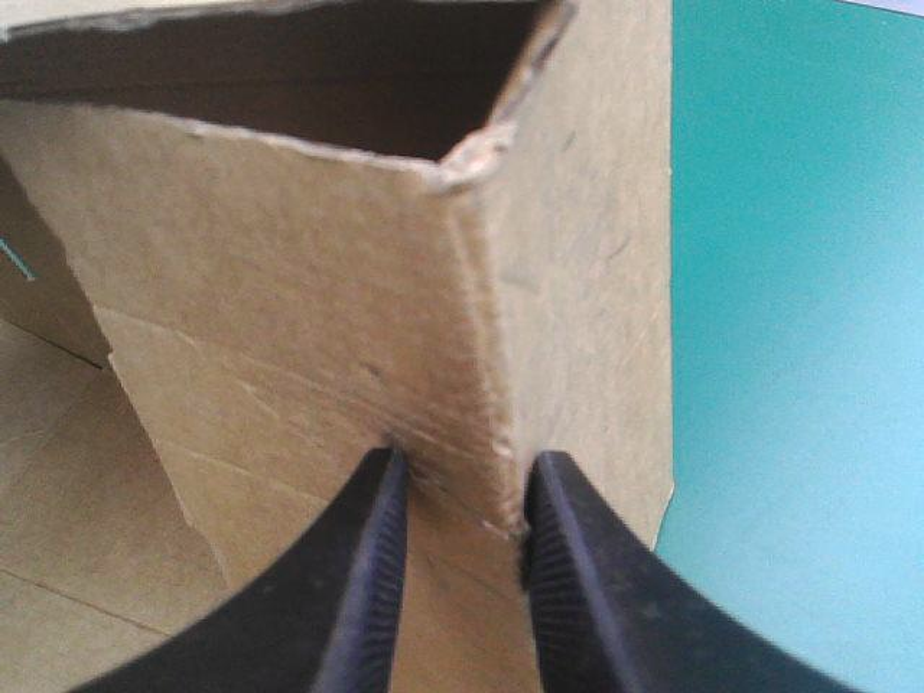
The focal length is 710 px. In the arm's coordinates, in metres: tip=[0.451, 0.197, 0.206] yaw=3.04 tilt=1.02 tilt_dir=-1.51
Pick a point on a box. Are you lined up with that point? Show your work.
Box: pixel (290, 260)
Going straight down, the gripper lands at: (468, 500)
Offset right in the picture ≈ -0.017 m
Offset up in the picture ≈ 0.021 m
Picture right, in the arm's axes = (cos(yaw), sin(yaw)) = (cos(3.04), sin(3.04)) = (-0.995, 0.101)
Picture up, in the arm's axes = (-sin(yaw), cos(yaw)) = (-0.101, -0.995)
Move = offset right × picture right + offset up × picture up = -0.017 × (-0.995, 0.101) + 0.021 × (-0.101, -0.995) = (0.015, -0.023) m
New position = tip + move = (0.451, 0.197) + (0.015, -0.023) = (0.466, 0.174) m
Distance to move = √(0.015² + (-0.023)²) = 0.027 m
Lined up (within 0.02 m)? 0.027 ≥ 0.02, so no
